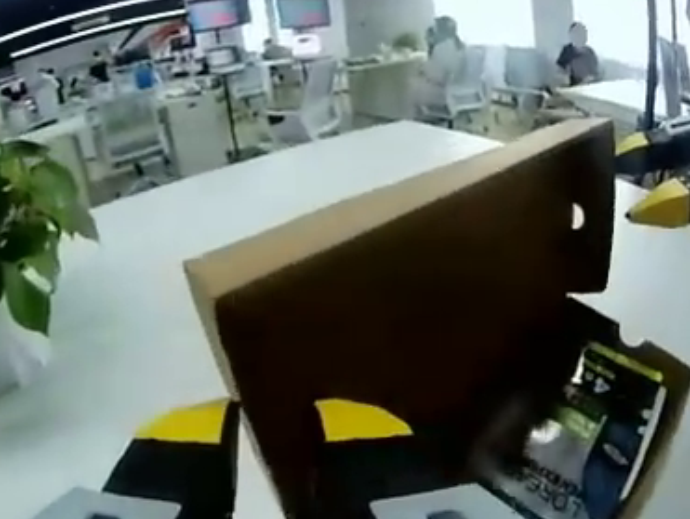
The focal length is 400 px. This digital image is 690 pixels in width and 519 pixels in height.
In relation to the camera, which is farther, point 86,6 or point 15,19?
point 86,6

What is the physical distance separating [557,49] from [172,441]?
5.319 meters

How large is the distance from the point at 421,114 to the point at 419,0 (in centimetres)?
301.4

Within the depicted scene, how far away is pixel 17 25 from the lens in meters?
3.490

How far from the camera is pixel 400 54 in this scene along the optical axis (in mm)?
3821

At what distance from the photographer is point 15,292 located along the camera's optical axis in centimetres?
25.1

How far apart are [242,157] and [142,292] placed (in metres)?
2.962

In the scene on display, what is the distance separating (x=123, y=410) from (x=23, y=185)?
265mm

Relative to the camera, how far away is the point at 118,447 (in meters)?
0.298

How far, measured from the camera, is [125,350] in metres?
0.413

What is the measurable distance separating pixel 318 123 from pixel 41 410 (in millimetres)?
2511

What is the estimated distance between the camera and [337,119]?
2.747m

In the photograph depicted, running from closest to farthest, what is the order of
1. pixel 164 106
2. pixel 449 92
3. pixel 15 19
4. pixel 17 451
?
1. pixel 17 451
2. pixel 164 106
3. pixel 449 92
4. pixel 15 19

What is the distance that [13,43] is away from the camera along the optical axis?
3655 mm

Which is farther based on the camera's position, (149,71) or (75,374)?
(149,71)

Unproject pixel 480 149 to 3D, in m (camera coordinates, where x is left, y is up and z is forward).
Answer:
(-0.368, 0.279, 0.971)

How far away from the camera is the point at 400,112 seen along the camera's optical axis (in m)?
3.961

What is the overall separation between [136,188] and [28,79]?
3928 mm

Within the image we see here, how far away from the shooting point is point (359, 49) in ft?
19.973

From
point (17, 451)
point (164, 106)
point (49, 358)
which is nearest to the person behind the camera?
point (17, 451)

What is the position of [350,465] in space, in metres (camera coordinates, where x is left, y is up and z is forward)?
(-0.003, -0.044, 0.076)

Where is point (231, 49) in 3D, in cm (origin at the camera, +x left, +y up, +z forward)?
(94.5, 184.2, 298.4)

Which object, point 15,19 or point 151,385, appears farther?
point 15,19
